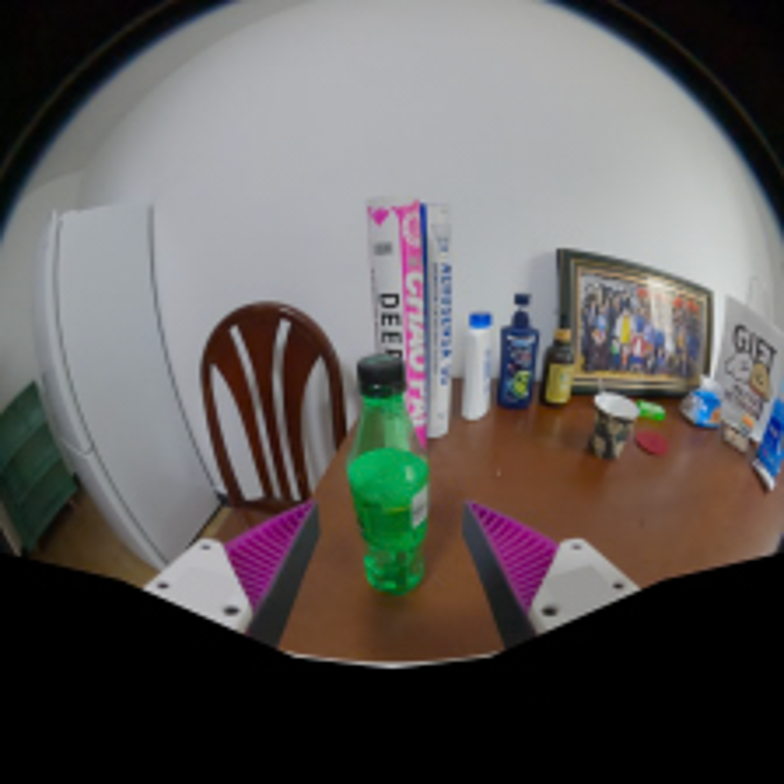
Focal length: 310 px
Prompt: Tell me the width of the green bottle at pixel x=386, y=467 in the real world.
A. 0.02 meters B. 0.01 meters C. 0.03 meters D. 0.06 meters
Response: D. 0.06 meters

Prompt: Say which is nearer to the lens: the green bottle at pixel x=386, y=467 or the dark blue bottle at pixel x=519, y=341.
A. the dark blue bottle B. the green bottle
Response: B. the green bottle

